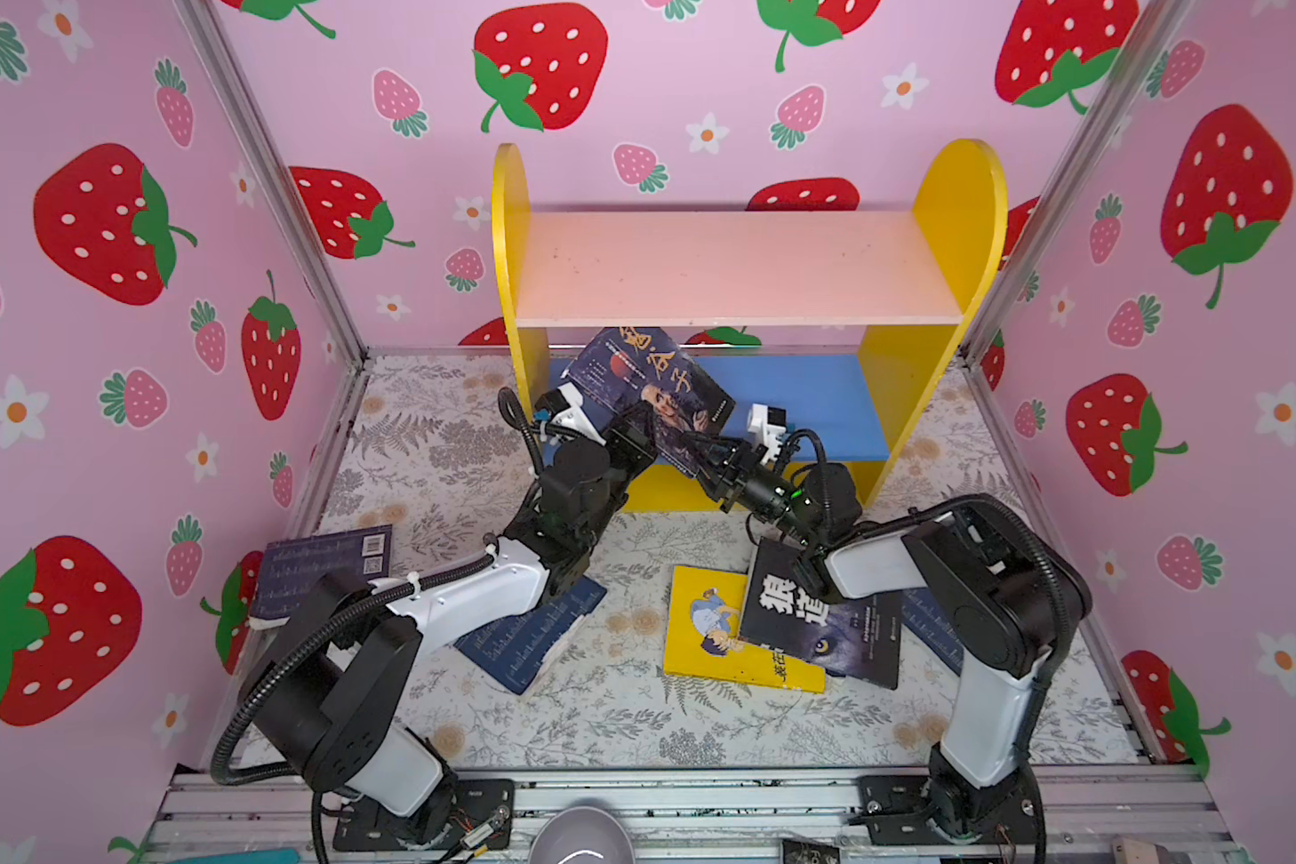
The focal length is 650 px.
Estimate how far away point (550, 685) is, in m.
0.852
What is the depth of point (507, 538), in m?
0.638
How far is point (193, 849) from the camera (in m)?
0.744
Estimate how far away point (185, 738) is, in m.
0.776
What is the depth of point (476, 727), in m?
0.819
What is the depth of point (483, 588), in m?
0.558
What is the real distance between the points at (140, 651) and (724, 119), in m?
1.002
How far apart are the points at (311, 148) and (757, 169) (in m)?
0.672
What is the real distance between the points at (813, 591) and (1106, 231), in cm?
69.2
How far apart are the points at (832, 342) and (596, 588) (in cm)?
69.7
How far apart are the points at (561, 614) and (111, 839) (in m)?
0.531
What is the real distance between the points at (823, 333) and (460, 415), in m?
0.702
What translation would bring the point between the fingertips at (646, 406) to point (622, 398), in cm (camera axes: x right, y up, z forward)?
-3.1, 1.0, -1.5
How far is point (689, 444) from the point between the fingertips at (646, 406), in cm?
7.3
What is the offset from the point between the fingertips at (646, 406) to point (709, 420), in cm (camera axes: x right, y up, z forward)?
8.6, -1.8, 4.1
